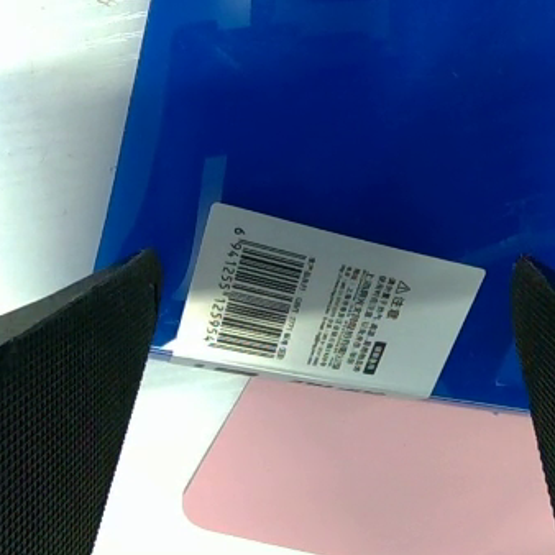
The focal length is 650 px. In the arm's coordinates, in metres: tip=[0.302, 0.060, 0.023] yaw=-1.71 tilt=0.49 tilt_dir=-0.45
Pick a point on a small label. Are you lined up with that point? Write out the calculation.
Small label: at (289, 299)
Spot straight below the gripper: (322, 230)
Error right in the picture ≈ -0.008 m
Error up in the picture ≈ -0.019 m
Picture right, in the arm's axes = (cos(yaw), sin(yaw)) = (cos(-1.71), sin(-1.71)) = (-0.139, -0.990)
Picture up, in the arm's axes = (-sin(yaw), cos(yaw)) = (0.990, -0.139)
Move = error right * picture right + error up * picture up = -0.008 * (-0.139, -0.990) + (-0.019) * (0.990, -0.139) = (-0.018, 0.011) m
Goal = tip + move = (0.302, 0.060) + (-0.018, 0.011) = (0.284, 0.071) m
Distance to move = sqrt((-0.018)^2 + 0.011^2) = 0.021 m
Lined up (within 0.02 m)? 0.021 >= 0.02, so no
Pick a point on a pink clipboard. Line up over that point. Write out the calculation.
Pink clipboard: at (411, 486)
Spot straight below the gripper: (322, 230)
Error right in the picture ≈ 0.028 m
Error up in the picture ≈ -0.101 m
Picture right, in the arm's axes = (cos(yaw), sin(yaw)) = (cos(-1.71), sin(-1.71)) = (-0.139, -0.990)
Picture up, in the arm's axes = (-sin(yaw), cos(yaw)) = (0.990, -0.139)
Move = error right * picture right + error up * picture up = 0.028 * (-0.139, -0.990) + (-0.101) * (0.990, -0.139) = (-0.104, -0.014) m
Goal = tip + move = (0.302, 0.060) + (-0.104, -0.014) = (0.198, 0.046) m
Distance to move = sqrt((-0.104)^2 + (-0.014)^2) = 0.105 m
Lined up before the move (within 0.02 m)? 0.105 >= 0.02, so no
